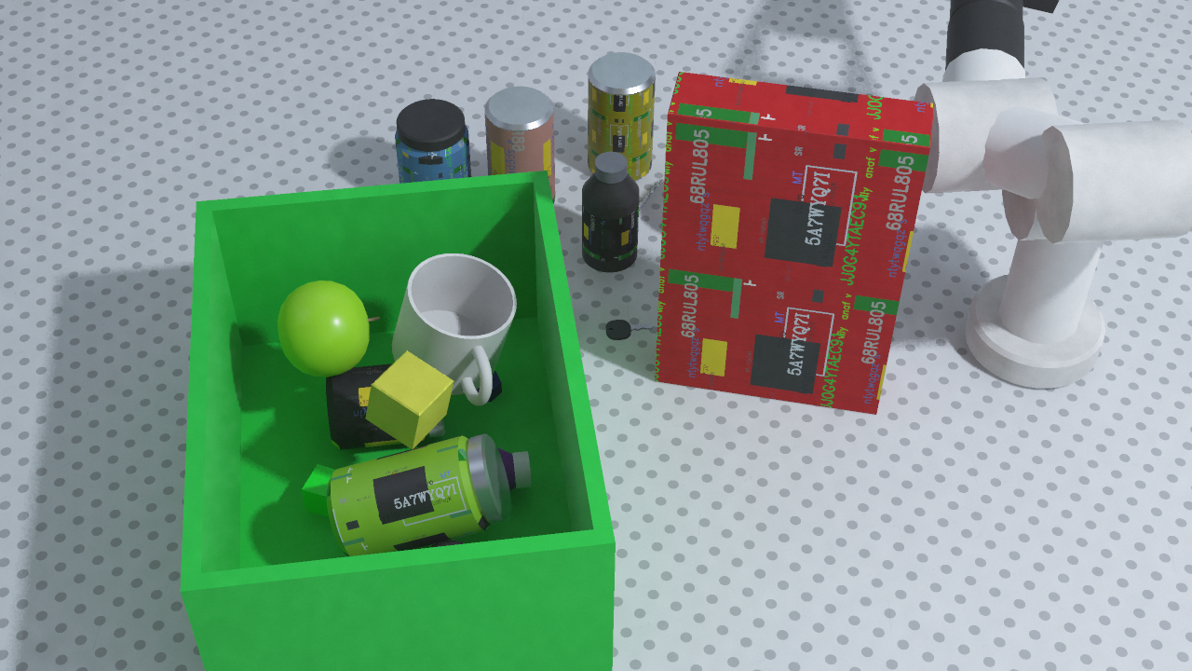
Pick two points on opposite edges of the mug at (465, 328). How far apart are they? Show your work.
Real span ≈ 8.9 cm
Edge pixels: (401, 309), (505, 340)
Span in pixels = √((505 - 401)² + (340 - 309)²) = 109 px
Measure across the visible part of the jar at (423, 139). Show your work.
Real span ≈ 6.9 cm
Edge pixels: (396, 142), (467, 136)
Span in pixels = √((467 - 396)² + (142 - 136)²) = 71 px
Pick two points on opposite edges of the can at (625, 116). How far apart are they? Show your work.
Real span ≈ 6.4 cm
Edge pixels: (588, 116), (653, 116)
Span in pixels = 653 - 588 = 65 px
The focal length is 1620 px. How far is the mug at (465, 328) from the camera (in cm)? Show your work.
Depth = focal length · real span / span in pixels = 1620 · 8.9 / 109 = 132.3 cm
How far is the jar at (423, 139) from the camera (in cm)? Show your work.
Depth = focal length · real span / span in pixels = 1620 · 6.9 / 71 = 157.4 cm
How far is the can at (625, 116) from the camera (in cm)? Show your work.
Depth = focal length · real span / span in pixels = 1620 · 6.4 / 65 = 159.5 cm
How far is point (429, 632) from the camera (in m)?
1.185
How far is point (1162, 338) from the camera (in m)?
1.509
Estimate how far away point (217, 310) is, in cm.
134.1
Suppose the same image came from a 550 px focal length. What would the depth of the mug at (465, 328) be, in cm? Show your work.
Depth = focal length · real span / span in pixels = 550 · 8.9 / 109 = 44.9 cm
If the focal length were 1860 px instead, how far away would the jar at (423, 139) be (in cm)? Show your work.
Depth = focal length · real span / span in pixels = 1860 · 6.9 / 71 = 180.8 cm
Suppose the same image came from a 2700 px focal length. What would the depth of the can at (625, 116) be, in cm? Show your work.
Depth = focal length · real span / span in pixels = 2700 · 6.4 / 65 = 265.8 cm
